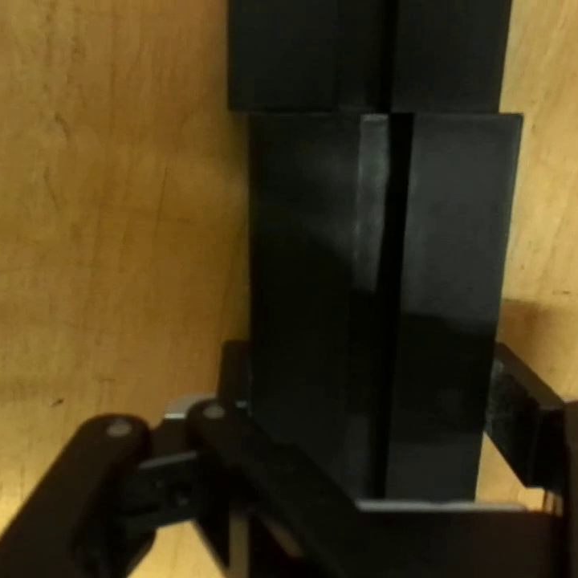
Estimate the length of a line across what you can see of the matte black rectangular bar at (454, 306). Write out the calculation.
Actual span: about 2.4 cm
Edge pixels: (400, 300), (497, 311)
Apparent span = sqrt((497 - 400)^2 + (311 - 300)^2) = 98 px
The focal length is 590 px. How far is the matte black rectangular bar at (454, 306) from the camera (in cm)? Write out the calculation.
Distance from the camera = focal length * actual span / apparent span = 590 * 2.4 / 98 = 14.4 cm
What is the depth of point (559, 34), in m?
0.146
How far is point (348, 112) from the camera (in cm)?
13.9
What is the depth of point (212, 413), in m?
0.119
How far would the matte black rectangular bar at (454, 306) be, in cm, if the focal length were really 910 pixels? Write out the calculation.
Distance from the camera = focal length * actual span / apparent span = 910 * 2.4 / 98 = 22.3 cm
